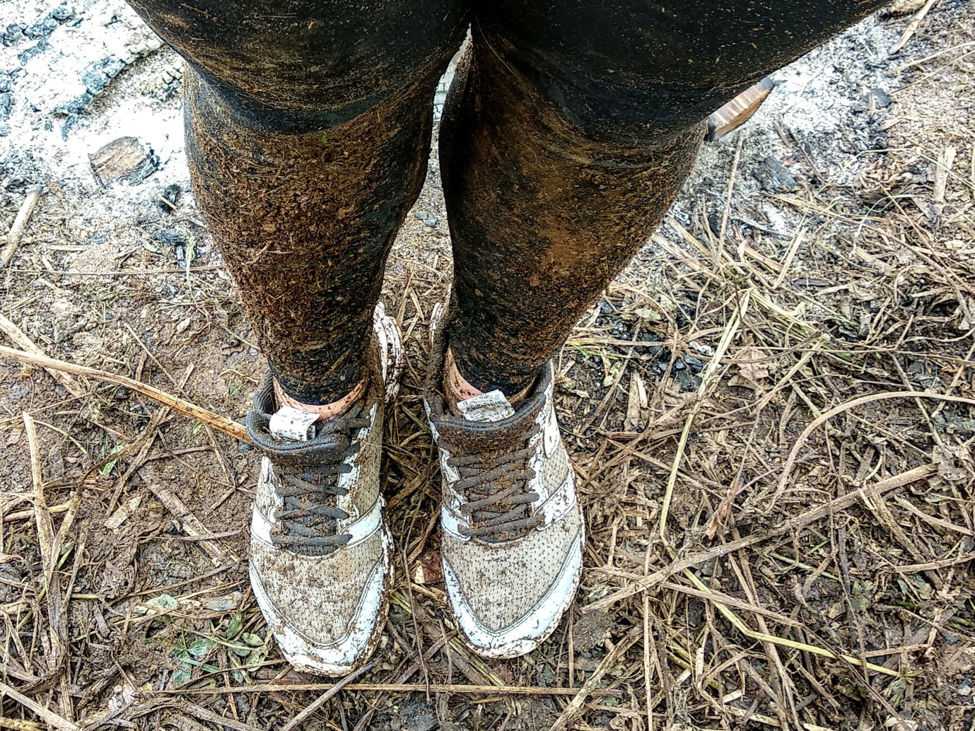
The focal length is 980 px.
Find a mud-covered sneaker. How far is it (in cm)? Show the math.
Pixel: (326, 518)
Edge pixels: (312, 671), (380, 305)
Apparent span = √((380 - 312)² + (671 - 305)²) = 372 px
Real span ≈ 23.8 cm
Depth = focal length · real span / apparent span = 980 · 23.8 / 372 = 62.7 cm
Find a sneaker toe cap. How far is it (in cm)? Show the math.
Pixel: (514, 585)
Edge pixels: (459, 623), (582, 536)
Apparent span = √((582 - 459)² + (623 - 536)²) = 151 px
Real span ≈ 9.9 cm
Depth = focal length · real span / apparent span = 980 · 9.9 / 151 = 64.3 cm
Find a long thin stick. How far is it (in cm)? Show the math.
Pixel: (761, 539)
Edge pixels: (585, 606), (938, 467)
Apparent span = √((938 - 585)² + (606 - 467)²) = 379 px
Real span ≈ 26.8 cm
Depth = focal length · real span / apparent span = 980 · 26.8 / 379 = 69.3 cm
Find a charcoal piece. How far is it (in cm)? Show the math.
Pixel: (124, 162)
Edge pixels: (90, 165), (158, 158)
Apparent span = √((158 - 90)² + (165 - 158)²) = 68 px
Real span ≈ 5.8 cm
Depth = focal length · real span / apparent span = 980 · 5.8 / 68 = 83.6 cm
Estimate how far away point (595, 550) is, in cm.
68.5
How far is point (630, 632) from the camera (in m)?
0.66
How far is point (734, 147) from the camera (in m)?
0.88
